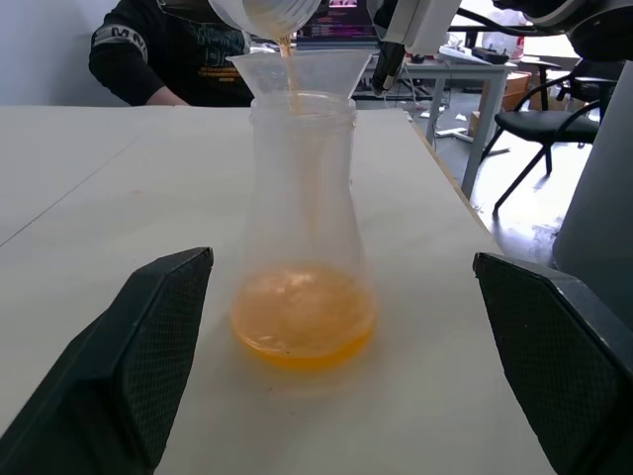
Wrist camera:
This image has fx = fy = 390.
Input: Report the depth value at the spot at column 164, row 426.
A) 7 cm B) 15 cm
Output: A
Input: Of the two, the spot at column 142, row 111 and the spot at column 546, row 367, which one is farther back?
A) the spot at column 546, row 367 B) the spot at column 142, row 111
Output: B
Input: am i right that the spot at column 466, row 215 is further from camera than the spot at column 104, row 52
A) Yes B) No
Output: B
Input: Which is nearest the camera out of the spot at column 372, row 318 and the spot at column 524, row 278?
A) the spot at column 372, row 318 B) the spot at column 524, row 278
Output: B
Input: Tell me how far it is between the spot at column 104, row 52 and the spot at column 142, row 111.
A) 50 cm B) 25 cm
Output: B
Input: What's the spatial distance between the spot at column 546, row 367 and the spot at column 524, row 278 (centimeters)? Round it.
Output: 2 cm
